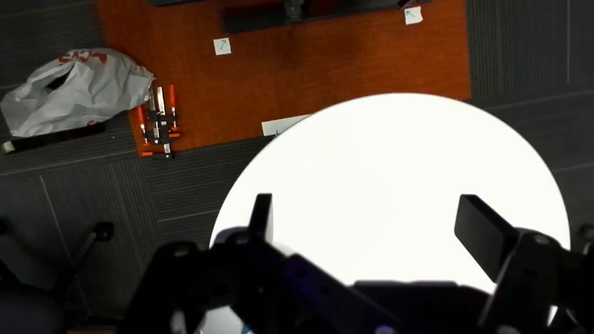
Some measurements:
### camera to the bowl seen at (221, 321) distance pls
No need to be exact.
Around 52 centimeters.

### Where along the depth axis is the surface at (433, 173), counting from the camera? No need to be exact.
Depth: 52 centimeters.

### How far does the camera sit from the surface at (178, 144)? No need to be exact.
It's roughly 122 centimeters from the lens.

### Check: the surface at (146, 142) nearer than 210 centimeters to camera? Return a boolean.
true

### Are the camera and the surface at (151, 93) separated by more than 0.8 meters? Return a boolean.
true

